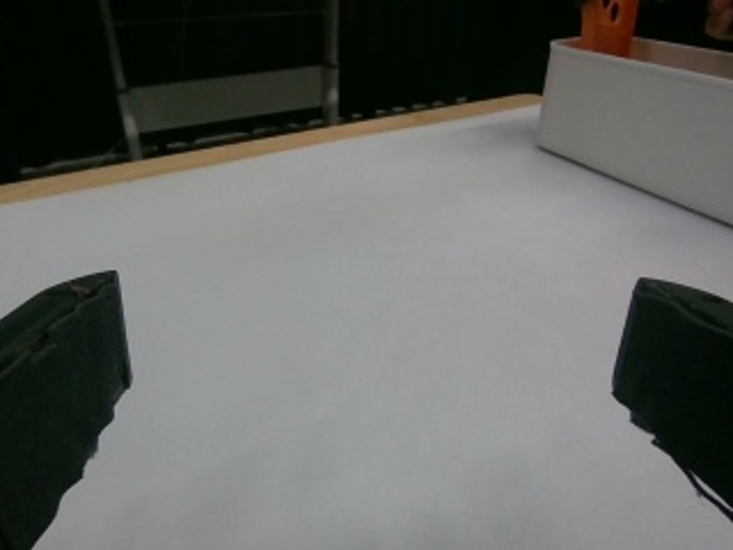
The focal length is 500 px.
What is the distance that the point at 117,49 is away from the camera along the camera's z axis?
1.397 metres

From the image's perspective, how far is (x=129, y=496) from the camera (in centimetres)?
17.7

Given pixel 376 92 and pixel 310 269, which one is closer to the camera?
pixel 310 269

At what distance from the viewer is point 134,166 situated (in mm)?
479

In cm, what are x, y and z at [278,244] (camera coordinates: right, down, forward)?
(-6.0, -2.1, 33.2)

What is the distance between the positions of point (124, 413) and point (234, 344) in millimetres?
61

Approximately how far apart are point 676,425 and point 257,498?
14.7 centimetres

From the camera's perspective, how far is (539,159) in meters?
0.480

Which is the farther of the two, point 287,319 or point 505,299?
point 505,299

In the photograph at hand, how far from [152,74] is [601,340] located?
6.163ft

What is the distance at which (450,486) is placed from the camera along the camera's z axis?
0.192 m

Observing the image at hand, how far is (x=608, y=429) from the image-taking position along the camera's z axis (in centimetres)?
22.1

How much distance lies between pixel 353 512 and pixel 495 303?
0.152 m

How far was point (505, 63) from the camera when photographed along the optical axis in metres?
1.507

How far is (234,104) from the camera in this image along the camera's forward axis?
1740mm

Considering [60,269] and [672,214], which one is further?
[672,214]

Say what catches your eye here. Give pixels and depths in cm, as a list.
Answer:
- case (603, 24): 43.3 cm
- box (665, 127): 39.3 cm

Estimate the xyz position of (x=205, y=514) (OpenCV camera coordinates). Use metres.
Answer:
(-0.058, 0.086, 0.174)
